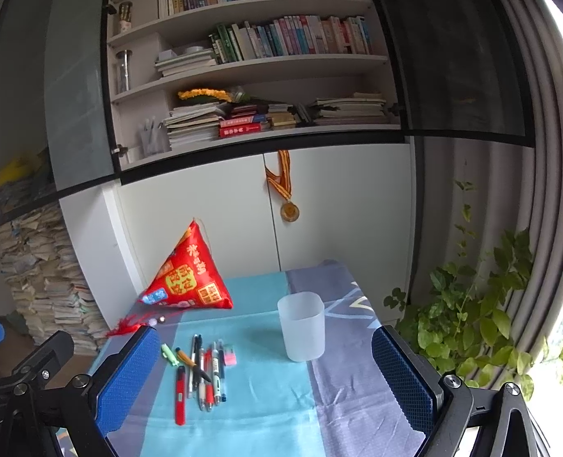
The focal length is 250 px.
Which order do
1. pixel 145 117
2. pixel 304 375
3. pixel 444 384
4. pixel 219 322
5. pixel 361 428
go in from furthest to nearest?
pixel 145 117 → pixel 219 322 → pixel 304 375 → pixel 361 428 → pixel 444 384

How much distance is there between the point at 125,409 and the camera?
61 mm

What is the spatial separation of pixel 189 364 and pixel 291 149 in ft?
2.170

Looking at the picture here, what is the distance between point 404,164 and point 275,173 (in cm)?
46.2

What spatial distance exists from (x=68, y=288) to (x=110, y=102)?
869mm

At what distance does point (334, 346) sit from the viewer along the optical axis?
39.4cm

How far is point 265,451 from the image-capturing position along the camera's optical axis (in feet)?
0.725

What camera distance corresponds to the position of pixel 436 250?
839 millimetres

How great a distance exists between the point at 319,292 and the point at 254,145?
492 mm

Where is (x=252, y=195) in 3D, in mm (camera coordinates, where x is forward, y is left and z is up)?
(804, 91, 105)

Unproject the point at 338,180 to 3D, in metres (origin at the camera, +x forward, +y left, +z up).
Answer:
(0.813, -0.188, 0.159)

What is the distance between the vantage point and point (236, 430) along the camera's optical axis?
0.252 metres

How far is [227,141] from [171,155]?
0.194 metres

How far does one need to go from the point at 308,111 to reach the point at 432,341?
89.4cm

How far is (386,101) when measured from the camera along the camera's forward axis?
32.89 inches

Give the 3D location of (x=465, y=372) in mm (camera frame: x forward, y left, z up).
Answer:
(437, -480, -346)

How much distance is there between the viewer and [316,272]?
2.130 feet

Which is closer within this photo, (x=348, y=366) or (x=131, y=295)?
(x=348, y=366)

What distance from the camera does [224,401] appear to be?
0.991ft

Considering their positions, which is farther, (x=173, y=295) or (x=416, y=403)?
(x=173, y=295)

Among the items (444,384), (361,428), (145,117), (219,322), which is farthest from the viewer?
(145,117)

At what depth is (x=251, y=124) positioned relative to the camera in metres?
0.754

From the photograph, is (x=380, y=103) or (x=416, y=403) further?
(x=380, y=103)
